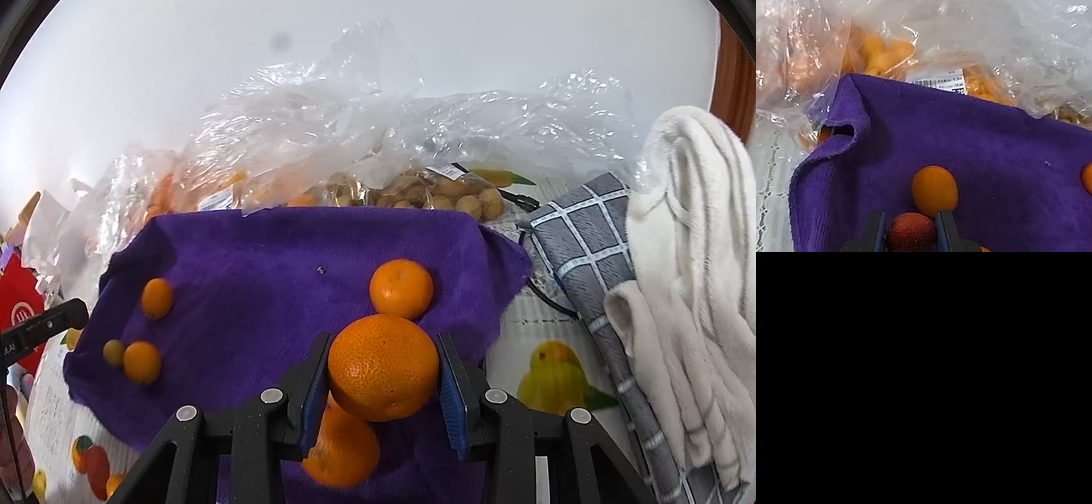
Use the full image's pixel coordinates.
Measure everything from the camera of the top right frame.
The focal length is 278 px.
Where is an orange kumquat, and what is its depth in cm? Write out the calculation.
Pixel: (935, 190)
Opposite edges: (912, 197), (956, 183)
Apparent size = sqrt((956 - 912)**2 + (197 - 183)**2) = 46 px
Actual size ~ 3.1 cm
Depth = focal length * actual size / apparent size = 278 * 3.1 / 46 = 18.7 cm
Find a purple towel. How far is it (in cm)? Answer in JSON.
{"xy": [1005, 151], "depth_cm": 26.3}
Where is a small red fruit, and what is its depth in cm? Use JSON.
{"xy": [911, 238], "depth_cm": 10.9}
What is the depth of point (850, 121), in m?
0.164
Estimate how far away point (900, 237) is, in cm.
11.0
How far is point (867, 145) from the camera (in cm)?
21.1
